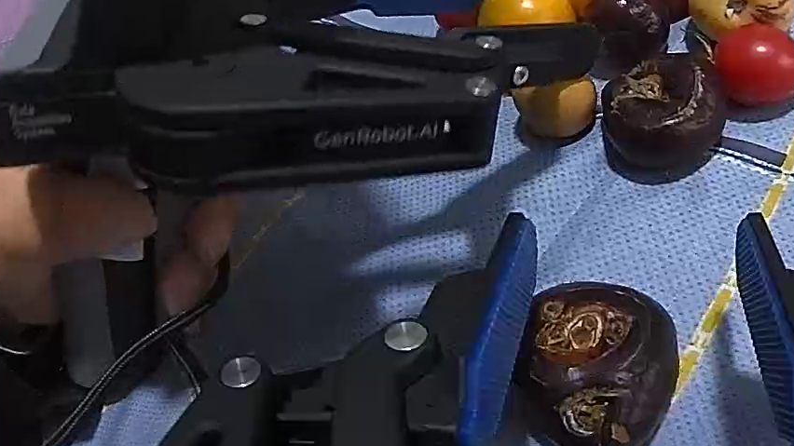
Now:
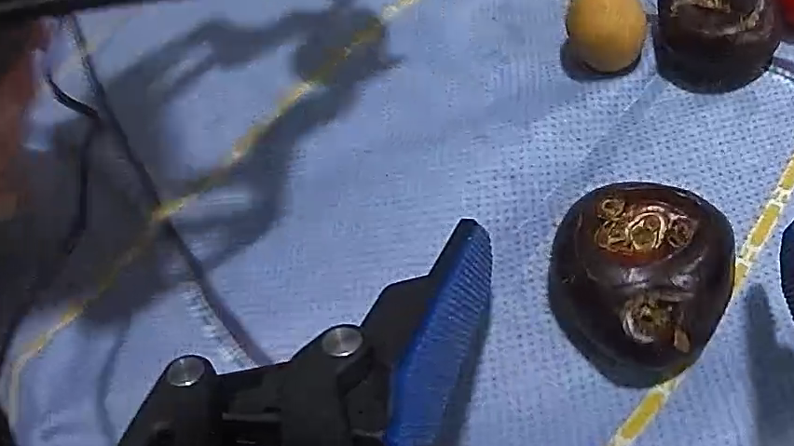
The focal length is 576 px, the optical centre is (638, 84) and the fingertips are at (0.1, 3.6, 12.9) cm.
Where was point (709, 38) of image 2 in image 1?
[649, 131]
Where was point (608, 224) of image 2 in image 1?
[548, 326]
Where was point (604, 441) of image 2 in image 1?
out of view
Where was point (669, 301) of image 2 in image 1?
[606, 396]
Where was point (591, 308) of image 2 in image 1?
[538, 404]
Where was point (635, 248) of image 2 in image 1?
[573, 348]
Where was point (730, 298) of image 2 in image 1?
[674, 388]
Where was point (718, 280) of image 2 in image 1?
[660, 373]
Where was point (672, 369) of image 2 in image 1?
out of view
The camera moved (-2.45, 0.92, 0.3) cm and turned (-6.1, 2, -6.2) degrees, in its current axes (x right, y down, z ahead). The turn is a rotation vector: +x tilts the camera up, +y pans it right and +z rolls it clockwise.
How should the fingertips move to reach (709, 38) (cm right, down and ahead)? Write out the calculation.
Same point in image 1: (649, 131)
Lens distortion: small
Without the rotation = (649, 131) rotated by (6.1, -2, 6.2) degrees = (627, 70)
Parallax in x = 627 - 709 = -82 px
Pixels from centre = 627 - 638 = -11 px
Depth = (focal length * move right - pixels from centre * move ahead) / parallax = (576 * (-2.45) - (-11) * 0.3) / (-82) = (-1411.2 - (-3.3)) / (-82) = -1407.9 / (-82) = 17.2 cm
Right of the camera = (x - centre x) * depth / focal length = (709 - 638) * 17.2 / 576 = 2.1 cm
Down from the camera = (y - centre y) * depth / focal length = (38 - 84) * 17.2 / 576 = -1.4 cm
Offset = (right, down, depth) - fingertips = (2.1, -1.4, 17.2) - (0.1, 3.6, 12.9) = (2.0, -5.0, 4.3) cm
Would the fingertips close on that exact spot? no
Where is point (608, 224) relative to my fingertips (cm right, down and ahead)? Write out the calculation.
Same point in image 1: (548, 326)
Lens distortion: significant, but it mostly cancels in the depth
Without the rotation = (548, 326) rotated by (6.1, -2, 6.2) degrees = (509, 246)
Parallax in x = 509 - 608 = -99 px
Pixels from centre = 509 - 638 = -129 px
Depth = (focal length * move right - pixels from centre * move ahead) / parallax = (576 * (-2.45) - (-129) * 0.3) / (-99) = (-1411.2 - (-38.7)) / (-99) = -1372.5 / (-99) = 13.9 cm
Right of the camera = (x - centre x) * depth / focal length = (608 - 638) * 13.9 / 576 = -0.7 cm
Down from the camera = (y - centre y) * depth / focal length = (224 - 84) * 13.9 / 576 = 3.4 cm
Offset = (right, down, depth) - fingertips = (-0.7, 3.4, 13.9) - (0.1, 3.6, 12.9) = (-0.8, -0.2, 1.0) cm
Would the fingertips close on that exact spot? maybe
